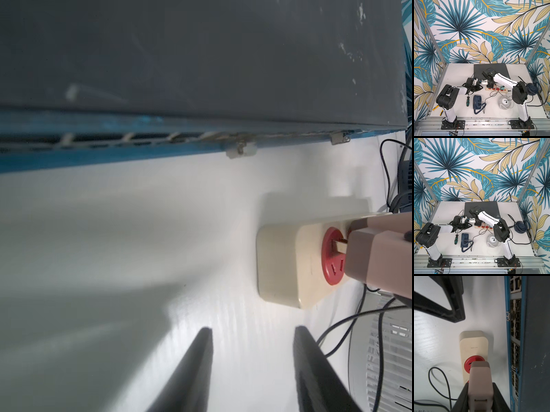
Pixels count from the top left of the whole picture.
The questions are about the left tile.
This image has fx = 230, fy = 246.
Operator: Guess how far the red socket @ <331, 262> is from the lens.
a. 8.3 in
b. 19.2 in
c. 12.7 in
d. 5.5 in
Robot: d
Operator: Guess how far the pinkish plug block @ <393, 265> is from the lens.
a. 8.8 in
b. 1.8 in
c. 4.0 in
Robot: c
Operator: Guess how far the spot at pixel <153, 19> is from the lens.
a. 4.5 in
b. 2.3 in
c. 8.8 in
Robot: b
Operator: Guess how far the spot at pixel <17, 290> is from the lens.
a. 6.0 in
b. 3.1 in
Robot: b
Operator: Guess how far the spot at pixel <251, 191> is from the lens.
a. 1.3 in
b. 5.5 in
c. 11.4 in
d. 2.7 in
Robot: b
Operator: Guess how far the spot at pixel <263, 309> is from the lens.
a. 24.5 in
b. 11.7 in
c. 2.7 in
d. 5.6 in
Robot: d
